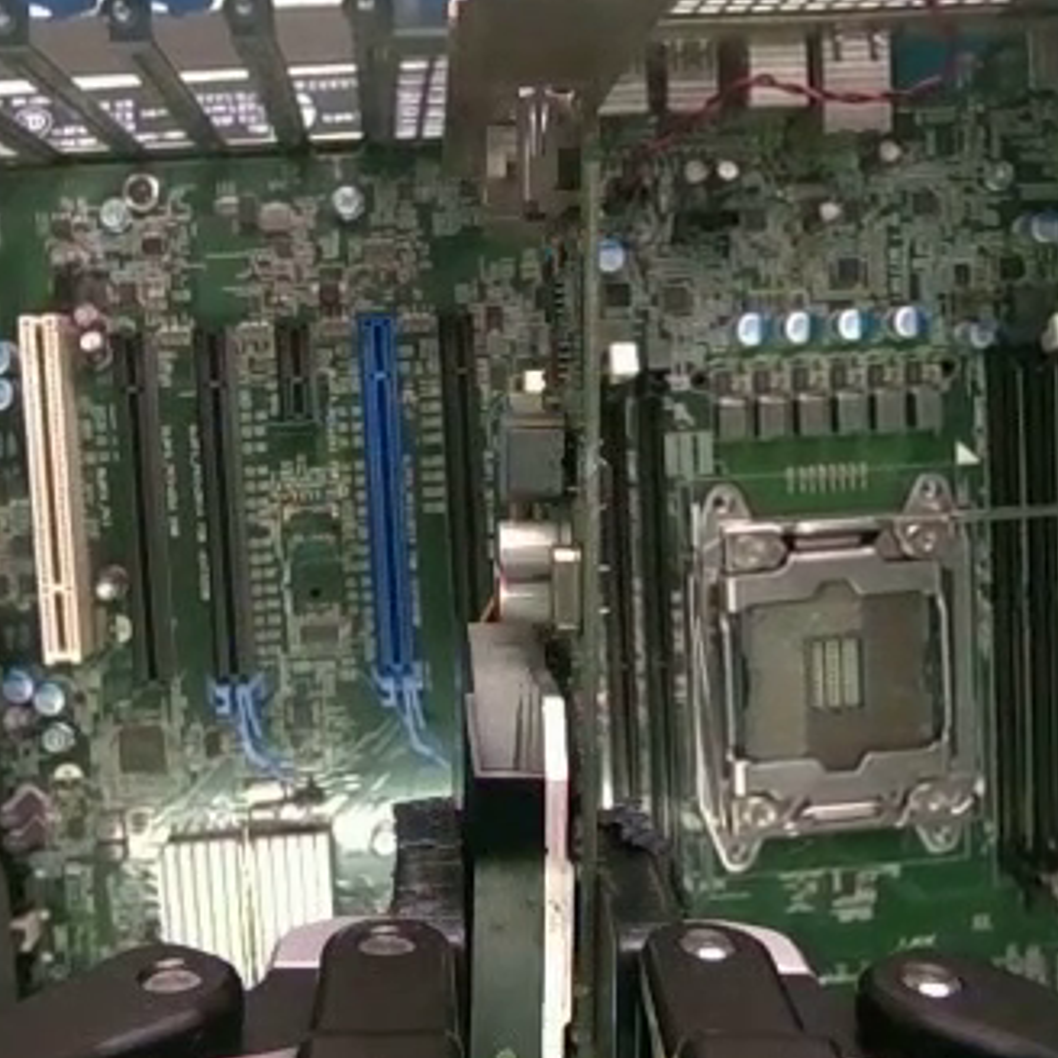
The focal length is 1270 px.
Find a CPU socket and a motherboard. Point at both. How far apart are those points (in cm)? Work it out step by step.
CPU socket: at (830, 627), depth ~ 33.3 cm
Motherboard: at (249, 443), depth ~ 32.3 cm
Difference across the image ~ 15.8 cm
Depth difference = 33.3 - 32.3 = 1.0 cm
Straight-line distance = sqrt(difference across the image**2 + depth difference**2) = sqrt(15.8**2 + 1.0**2) = 15.8 cm
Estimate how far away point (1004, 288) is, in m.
0.333
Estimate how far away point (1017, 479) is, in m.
0.335
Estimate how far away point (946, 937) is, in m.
0.342
